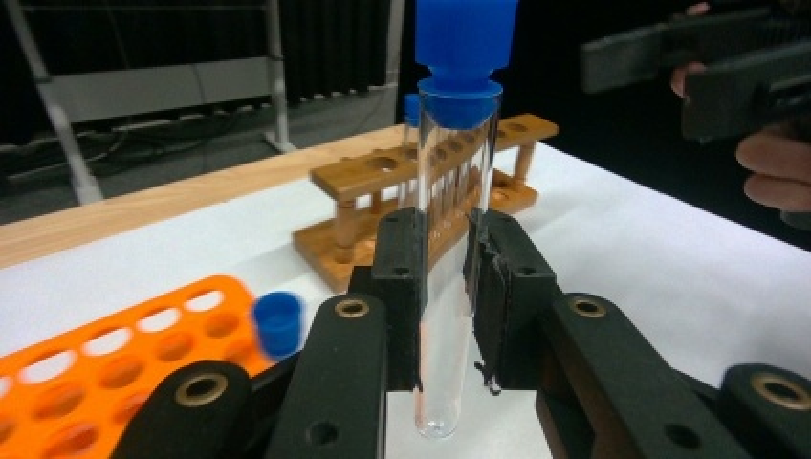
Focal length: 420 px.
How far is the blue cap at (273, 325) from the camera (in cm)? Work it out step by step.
True size: about 1.3 cm
Opposite edges: (257, 325), (301, 325)
Apparent size = 301 - 257 = 44 px
Depth = focal length * true size / apparent size = 420 * 1.3 / 44 = 12.4 cm
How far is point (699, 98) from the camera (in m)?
0.139
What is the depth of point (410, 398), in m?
0.237
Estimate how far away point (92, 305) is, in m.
0.272
